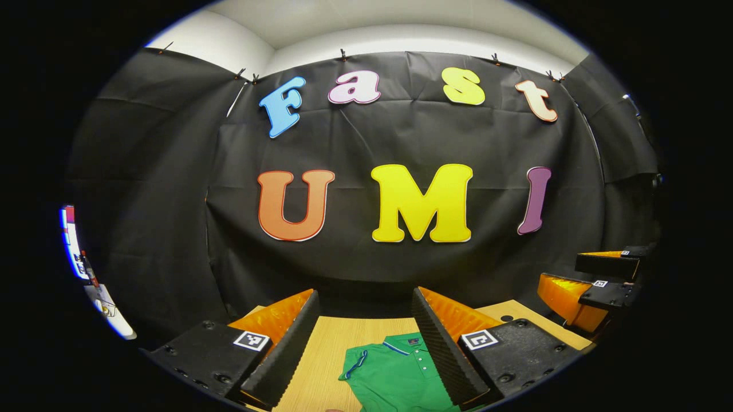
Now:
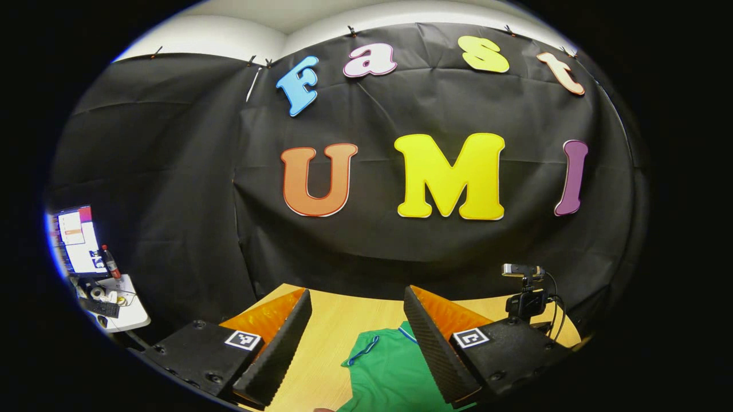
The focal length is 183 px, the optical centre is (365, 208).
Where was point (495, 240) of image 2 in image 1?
[463, 259]
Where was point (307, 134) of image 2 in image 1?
[285, 158]
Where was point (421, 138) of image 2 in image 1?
[396, 168]
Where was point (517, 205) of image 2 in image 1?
[483, 227]
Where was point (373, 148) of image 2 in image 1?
[350, 176]
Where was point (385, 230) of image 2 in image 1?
[359, 254]
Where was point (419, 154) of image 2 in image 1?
[394, 183]
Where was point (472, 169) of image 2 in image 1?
[442, 197]
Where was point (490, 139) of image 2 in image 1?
[460, 170]
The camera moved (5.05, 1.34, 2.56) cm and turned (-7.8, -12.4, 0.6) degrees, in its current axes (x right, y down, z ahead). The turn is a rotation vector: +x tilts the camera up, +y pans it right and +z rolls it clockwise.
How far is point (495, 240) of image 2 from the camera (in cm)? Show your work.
In image 1: (463, 259)
Lens distortion: too large to triangulate
Estimated depth ≈ 46.7 cm
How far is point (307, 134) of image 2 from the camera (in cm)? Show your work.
In image 1: (285, 158)
Lens distortion: too large to triangulate
Estimated depth ≈ 58.9 cm
